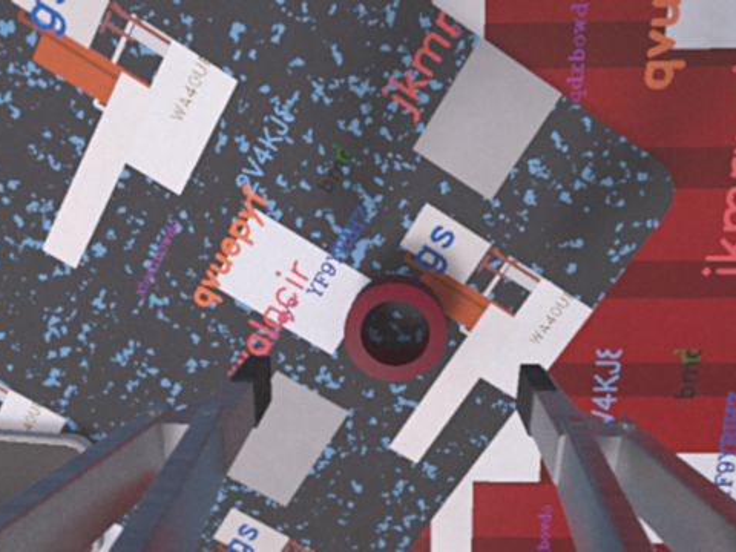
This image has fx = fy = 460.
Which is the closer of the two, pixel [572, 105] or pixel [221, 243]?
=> pixel [572, 105]
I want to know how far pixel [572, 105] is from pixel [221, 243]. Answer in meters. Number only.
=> 0.174
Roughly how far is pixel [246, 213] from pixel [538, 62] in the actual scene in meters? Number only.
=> 0.149
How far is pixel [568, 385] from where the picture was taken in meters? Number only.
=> 0.227
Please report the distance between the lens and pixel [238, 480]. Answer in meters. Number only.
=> 0.256
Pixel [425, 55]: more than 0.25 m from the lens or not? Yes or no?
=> no
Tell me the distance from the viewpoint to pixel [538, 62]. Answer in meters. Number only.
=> 0.195
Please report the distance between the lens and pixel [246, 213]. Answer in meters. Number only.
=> 0.222
